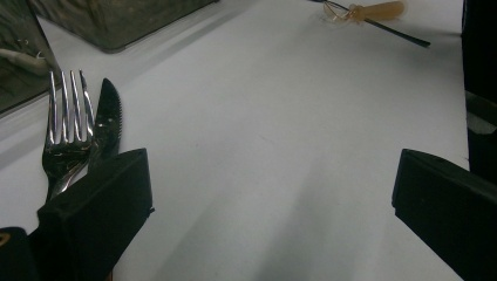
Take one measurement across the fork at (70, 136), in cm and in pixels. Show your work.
Real size ≈ 2.4 cm
Endpoints: (47, 134), (91, 138)
Apparent size = √((91 - 47)² + (138 - 134)²) = 44 px
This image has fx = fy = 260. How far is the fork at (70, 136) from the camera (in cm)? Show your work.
Distance = focal length · real size / apparent size = 260 · 2.4 / 44 = 14.2 cm
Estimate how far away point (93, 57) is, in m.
0.188
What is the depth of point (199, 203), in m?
0.134
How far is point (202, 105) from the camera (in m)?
0.177
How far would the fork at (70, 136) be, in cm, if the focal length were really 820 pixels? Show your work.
Distance = focal length · real size / apparent size = 820 · 2.4 / 44 = 44.7 cm
